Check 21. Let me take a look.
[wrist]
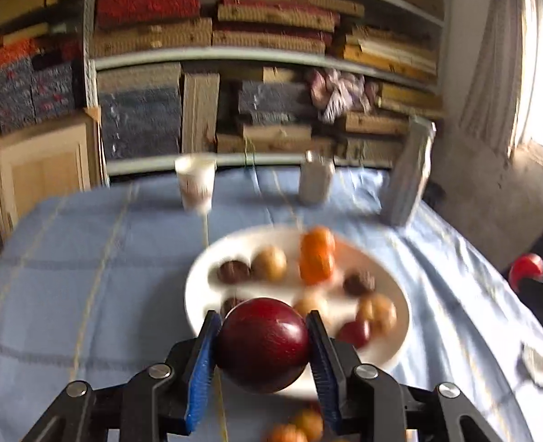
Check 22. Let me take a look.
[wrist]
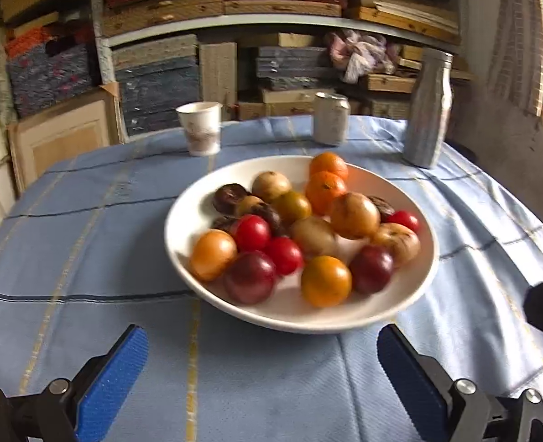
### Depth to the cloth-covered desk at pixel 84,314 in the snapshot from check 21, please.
27.4 centimeters.

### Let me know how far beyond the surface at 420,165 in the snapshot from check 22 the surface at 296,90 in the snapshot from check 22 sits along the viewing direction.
80.9 centimeters.

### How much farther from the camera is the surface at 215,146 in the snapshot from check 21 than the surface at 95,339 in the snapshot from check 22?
116.0 centimeters.

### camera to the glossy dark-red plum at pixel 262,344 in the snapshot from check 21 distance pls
9.5 centimeters.

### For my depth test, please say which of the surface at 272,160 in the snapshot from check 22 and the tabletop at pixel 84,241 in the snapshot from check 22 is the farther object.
The surface at 272,160 in the snapshot from check 22.

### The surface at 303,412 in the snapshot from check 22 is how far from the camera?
14.8 centimeters.

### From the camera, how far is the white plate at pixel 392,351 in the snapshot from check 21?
24.1 centimeters.

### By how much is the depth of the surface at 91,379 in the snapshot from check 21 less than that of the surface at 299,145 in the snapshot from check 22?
29.1 centimeters.

